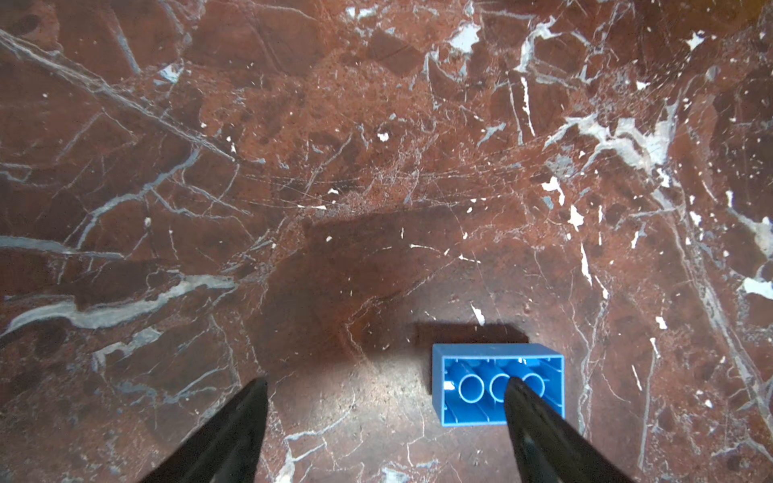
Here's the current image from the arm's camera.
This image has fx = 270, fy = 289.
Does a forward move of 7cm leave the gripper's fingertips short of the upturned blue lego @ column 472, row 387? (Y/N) N
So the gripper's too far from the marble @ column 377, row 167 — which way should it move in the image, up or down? up
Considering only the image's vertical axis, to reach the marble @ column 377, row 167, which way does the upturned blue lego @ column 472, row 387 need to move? up
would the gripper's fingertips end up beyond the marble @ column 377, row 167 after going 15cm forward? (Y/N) Y
